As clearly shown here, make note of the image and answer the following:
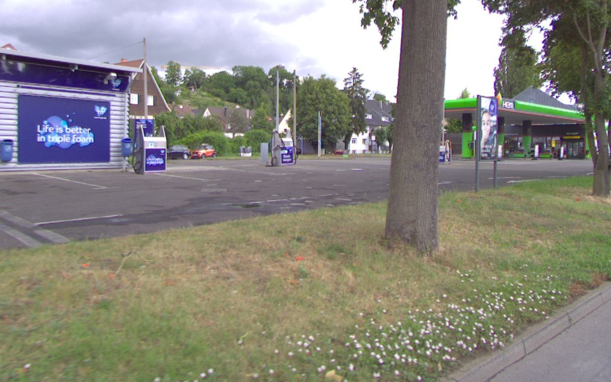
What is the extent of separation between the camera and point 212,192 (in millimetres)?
12466

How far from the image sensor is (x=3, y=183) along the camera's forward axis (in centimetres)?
1297

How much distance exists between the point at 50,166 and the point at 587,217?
53.3 ft

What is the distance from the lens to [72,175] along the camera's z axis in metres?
16.0

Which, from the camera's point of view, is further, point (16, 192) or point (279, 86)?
point (279, 86)

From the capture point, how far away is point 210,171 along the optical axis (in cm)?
1961

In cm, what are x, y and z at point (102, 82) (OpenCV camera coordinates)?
(-803, -411, 1809)

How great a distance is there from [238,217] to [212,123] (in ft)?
232

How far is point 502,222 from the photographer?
8.18 metres

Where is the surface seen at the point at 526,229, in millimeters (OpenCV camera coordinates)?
(3347, 549, 7798)

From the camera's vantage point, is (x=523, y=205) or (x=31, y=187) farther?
(x=31, y=187)

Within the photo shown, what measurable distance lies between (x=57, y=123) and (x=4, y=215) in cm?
968

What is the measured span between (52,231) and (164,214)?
2.20 m

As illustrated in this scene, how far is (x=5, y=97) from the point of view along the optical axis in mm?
15340

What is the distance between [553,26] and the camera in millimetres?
14224

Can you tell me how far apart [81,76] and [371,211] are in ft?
47.2

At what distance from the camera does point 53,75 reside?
1655cm

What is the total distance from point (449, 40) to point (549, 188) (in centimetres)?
896

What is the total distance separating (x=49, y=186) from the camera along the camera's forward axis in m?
12.8

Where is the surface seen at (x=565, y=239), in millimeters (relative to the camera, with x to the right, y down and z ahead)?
(3733, 649, 7443)

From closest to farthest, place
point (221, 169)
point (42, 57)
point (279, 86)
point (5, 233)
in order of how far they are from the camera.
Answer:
point (5, 233), point (42, 57), point (221, 169), point (279, 86)

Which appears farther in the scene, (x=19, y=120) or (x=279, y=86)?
(x=279, y=86)

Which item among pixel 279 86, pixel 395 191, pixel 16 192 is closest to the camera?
pixel 395 191
